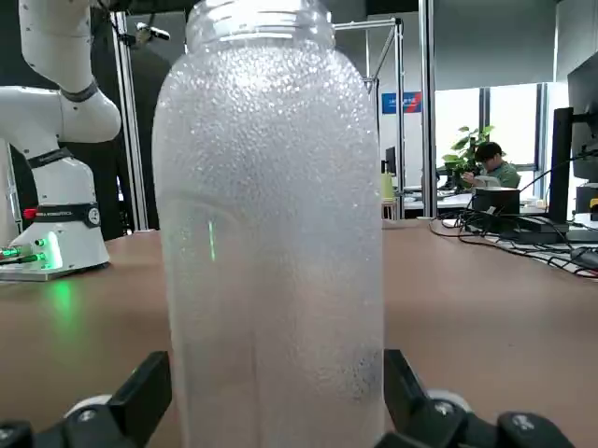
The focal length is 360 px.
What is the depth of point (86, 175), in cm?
80.6
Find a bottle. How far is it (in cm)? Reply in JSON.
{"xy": [266, 159], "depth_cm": 11.3}
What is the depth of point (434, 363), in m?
0.34
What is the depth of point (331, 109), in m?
0.12
